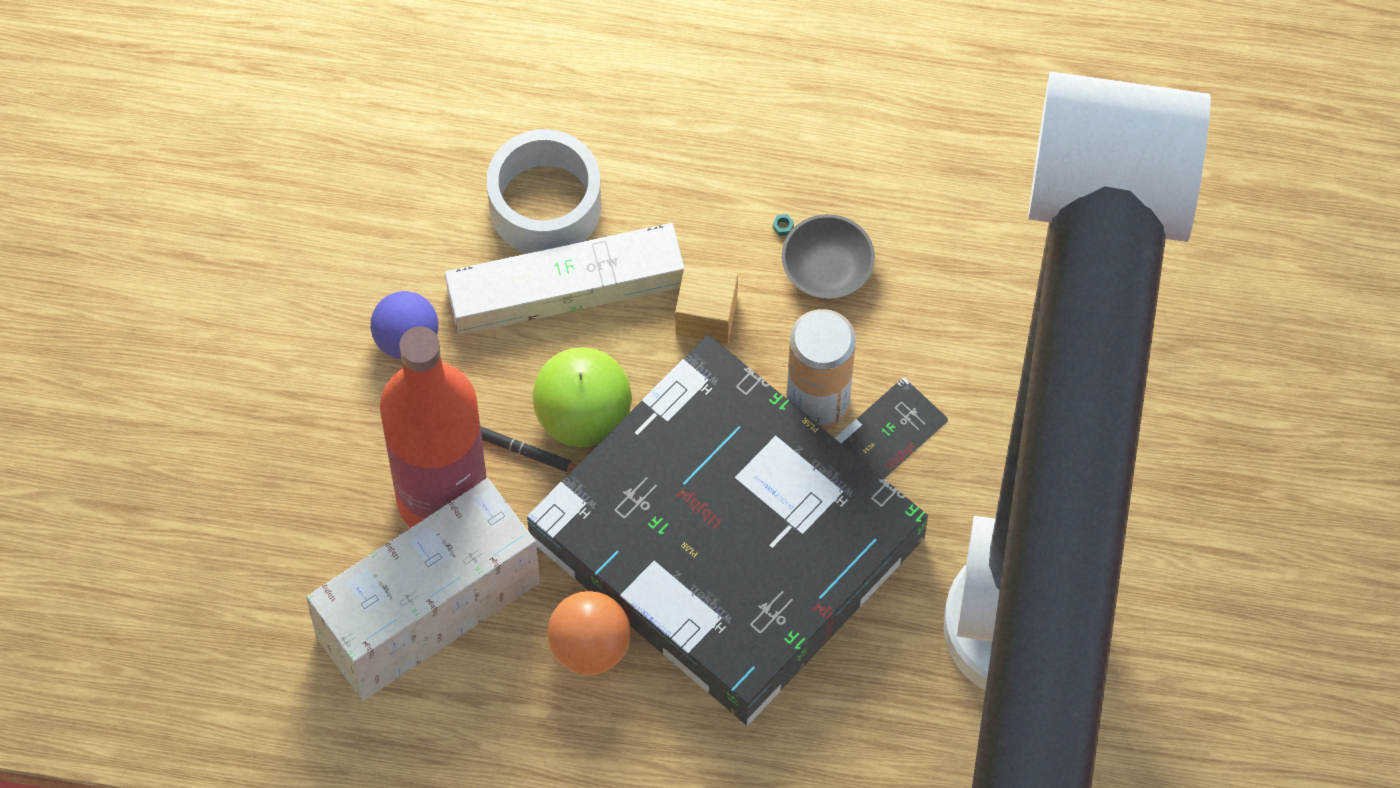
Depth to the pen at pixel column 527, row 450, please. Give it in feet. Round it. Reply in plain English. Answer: The pen at pixel column 527, row 450 is at a depth of 11 ft.
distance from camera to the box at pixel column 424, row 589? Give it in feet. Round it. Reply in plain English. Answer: The range from the camera to the box at pixel column 424, row 589 is 10 ft.
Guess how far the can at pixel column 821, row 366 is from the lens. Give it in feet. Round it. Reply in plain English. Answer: Along the camera's viewing axis, the can at pixel column 821, row 366 is 10 ft out.
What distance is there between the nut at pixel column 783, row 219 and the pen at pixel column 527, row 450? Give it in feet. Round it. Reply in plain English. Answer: In the real scene, the nut at pixel column 783, row 219 and the pen at pixel column 527, row 450 are separated by 1 ft, point to point.
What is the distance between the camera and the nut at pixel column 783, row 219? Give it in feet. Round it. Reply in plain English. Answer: The distance between the lens and the nut at pixel column 783, row 219 is 11 ft.
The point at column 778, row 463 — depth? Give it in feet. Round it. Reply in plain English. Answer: In this image, the depth of the point at column 778, row 463 is roughly 11 ft.
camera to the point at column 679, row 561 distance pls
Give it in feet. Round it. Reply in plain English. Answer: The point at column 679, row 561 sits 10 ft from the camera.
